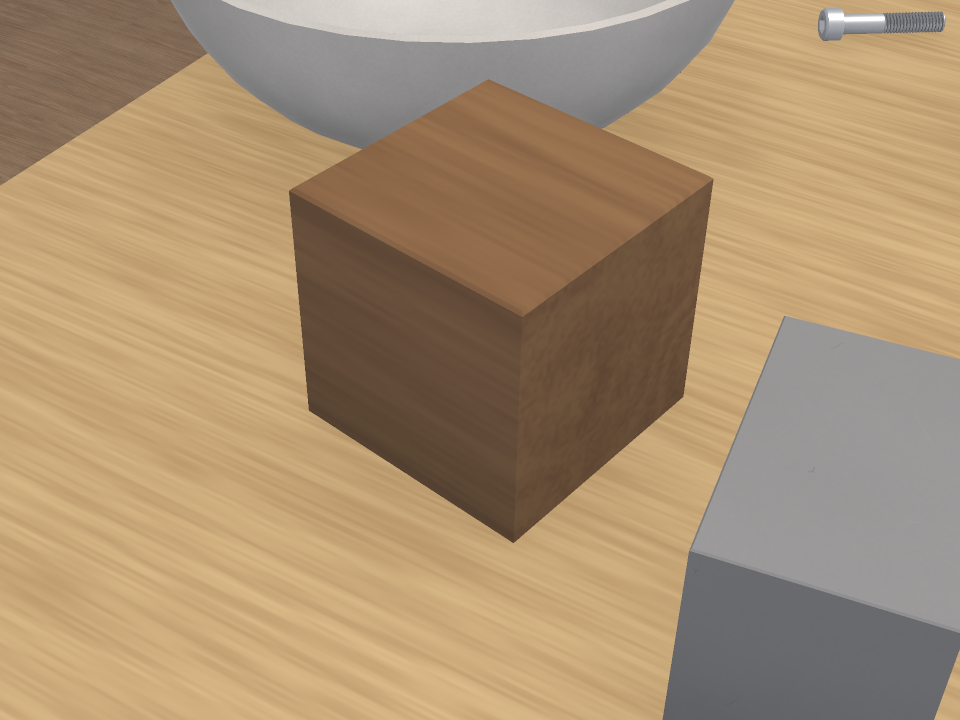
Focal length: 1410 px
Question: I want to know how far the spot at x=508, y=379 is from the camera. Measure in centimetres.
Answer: 23.7 centimeters.

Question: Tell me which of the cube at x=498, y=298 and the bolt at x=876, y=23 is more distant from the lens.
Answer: The bolt.

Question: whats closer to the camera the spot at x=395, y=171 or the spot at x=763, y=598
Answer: The spot at x=763, y=598.

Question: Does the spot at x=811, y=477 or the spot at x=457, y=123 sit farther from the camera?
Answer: The spot at x=457, y=123.

